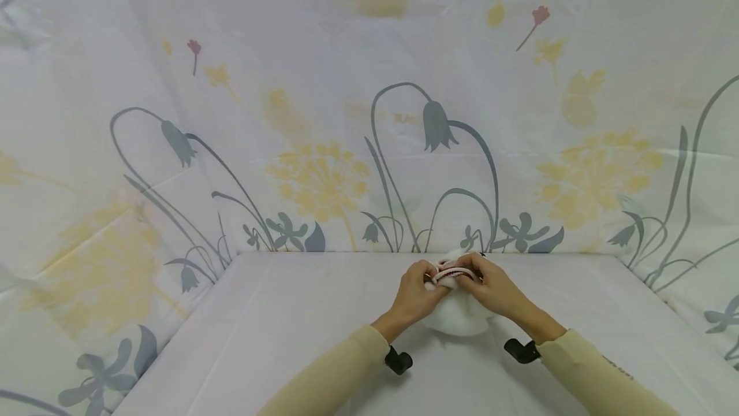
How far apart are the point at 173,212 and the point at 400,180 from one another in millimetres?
510

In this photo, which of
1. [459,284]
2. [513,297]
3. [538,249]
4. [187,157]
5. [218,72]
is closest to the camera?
[513,297]

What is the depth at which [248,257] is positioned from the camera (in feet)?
2.743

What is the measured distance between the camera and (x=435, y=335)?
0.542 metres

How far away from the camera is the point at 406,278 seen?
499 millimetres

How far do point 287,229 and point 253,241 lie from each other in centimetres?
12.8

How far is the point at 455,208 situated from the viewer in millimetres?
676

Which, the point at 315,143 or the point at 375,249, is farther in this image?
the point at 375,249

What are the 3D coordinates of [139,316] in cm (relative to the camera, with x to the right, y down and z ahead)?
(-41.6, 22.0, 51.2)

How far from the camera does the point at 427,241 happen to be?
2.448 ft

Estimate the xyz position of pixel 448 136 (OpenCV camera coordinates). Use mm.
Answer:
(169, -165, 574)

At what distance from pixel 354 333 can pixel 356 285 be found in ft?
0.858

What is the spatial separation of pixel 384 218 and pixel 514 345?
39.2 cm

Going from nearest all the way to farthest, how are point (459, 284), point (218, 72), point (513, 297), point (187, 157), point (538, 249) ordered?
1. point (513, 297)
2. point (459, 284)
3. point (218, 72)
4. point (187, 157)
5. point (538, 249)

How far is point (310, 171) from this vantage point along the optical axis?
0.677 metres

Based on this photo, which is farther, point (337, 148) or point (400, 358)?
point (337, 148)

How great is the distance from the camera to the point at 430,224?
0.713 m

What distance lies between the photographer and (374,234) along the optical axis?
0.756 metres

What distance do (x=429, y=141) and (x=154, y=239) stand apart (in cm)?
60.0

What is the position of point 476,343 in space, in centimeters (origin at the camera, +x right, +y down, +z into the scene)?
(20.4, 27.7, 52.0)

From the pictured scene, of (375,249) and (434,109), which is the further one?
(375,249)

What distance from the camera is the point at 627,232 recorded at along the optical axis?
0.660 m

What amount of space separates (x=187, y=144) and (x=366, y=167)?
1.335ft
